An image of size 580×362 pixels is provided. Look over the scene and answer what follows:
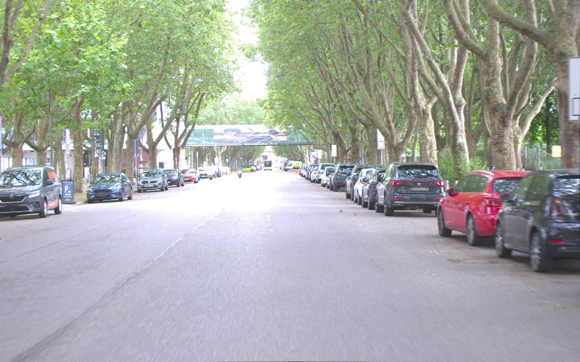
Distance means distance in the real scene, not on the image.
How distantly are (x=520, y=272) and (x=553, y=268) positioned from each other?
0.50 meters

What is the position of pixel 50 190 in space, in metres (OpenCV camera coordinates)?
(-7.83, 0.44, 34.08)

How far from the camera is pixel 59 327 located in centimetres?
982

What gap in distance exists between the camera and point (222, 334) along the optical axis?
30.8 ft

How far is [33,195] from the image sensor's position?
33.7 metres

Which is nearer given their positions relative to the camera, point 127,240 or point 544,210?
point 544,210

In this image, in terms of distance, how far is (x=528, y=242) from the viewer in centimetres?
1572

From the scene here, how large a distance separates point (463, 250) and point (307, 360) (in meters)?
11.1

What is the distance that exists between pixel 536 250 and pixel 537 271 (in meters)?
0.38

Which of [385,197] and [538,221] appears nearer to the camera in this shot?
[538,221]

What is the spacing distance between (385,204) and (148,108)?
47.0 m

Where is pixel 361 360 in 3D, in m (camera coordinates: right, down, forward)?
(0.57, 1.42, 8.04)

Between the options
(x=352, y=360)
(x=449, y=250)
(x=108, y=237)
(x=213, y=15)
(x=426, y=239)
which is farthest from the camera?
(x=213, y=15)

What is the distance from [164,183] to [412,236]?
48296 mm

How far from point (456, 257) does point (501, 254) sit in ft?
3.89

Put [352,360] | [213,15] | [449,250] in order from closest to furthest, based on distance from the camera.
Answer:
1. [352,360]
2. [449,250]
3. [213,15]

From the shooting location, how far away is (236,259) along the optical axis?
16780mm

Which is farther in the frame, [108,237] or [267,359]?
[108,237]

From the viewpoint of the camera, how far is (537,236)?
49.8ft

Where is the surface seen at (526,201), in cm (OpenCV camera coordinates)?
(376, 37, 1631)

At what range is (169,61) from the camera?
70.8 metres

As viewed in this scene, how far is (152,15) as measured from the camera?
61.0 m

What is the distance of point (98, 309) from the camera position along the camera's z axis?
11.3 metres
